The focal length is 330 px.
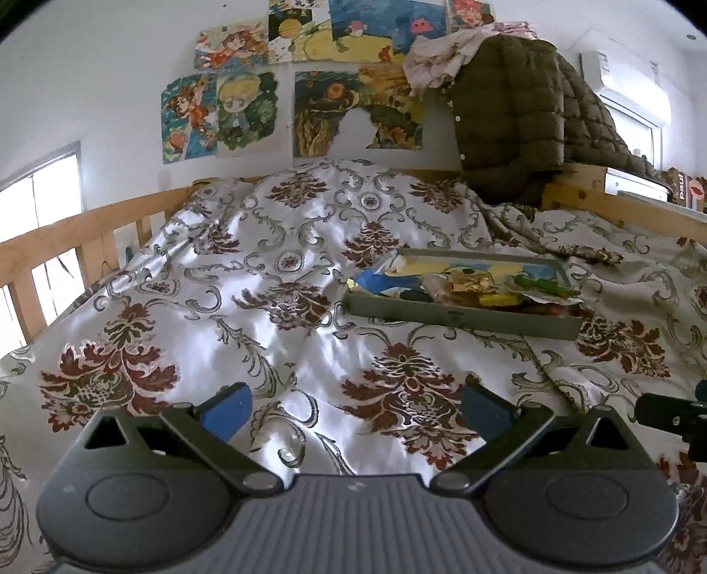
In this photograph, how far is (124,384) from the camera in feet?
0.82

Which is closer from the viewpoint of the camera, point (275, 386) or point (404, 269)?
point (275, 386)

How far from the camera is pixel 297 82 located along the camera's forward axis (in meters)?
1.06

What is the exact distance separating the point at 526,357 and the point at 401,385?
0.551 feet

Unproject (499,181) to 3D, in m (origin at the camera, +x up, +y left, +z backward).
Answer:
(0.392, -0.442, -0.910)

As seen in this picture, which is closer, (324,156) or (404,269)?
(404,269)

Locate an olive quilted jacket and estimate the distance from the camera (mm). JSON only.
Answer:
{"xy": [517, 115], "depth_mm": 779}

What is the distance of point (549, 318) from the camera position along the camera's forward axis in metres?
0.38

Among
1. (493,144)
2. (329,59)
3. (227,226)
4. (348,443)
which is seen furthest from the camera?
(329,59)

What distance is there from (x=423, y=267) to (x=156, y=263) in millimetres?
516

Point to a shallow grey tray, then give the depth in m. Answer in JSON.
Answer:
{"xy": [464, 315], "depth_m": 0.432}

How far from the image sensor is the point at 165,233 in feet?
2.03

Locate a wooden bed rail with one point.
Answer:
(66, 247)

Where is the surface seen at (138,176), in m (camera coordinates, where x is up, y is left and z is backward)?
(0.558, 0.942, -1.091)

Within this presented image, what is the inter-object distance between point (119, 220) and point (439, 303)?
0.65m

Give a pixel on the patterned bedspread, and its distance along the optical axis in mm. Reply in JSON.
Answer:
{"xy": [274, 309], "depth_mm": 448}

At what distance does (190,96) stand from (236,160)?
0.37m

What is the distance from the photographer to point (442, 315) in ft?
1.46

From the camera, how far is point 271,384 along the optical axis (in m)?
0.33

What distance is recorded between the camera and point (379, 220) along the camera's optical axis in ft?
2.62

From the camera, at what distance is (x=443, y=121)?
1.20 metres
